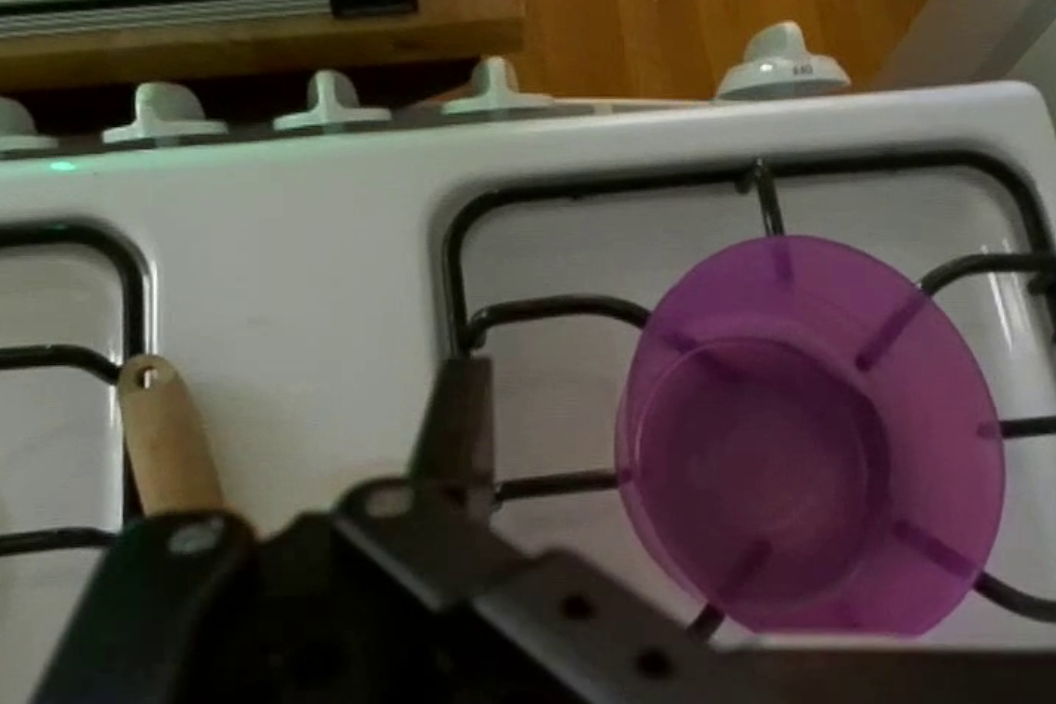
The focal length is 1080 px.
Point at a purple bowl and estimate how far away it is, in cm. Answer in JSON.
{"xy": [787, 453], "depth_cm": 36.7}
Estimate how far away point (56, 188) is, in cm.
38.9
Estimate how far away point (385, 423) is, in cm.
36.9
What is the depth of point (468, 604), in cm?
9.2
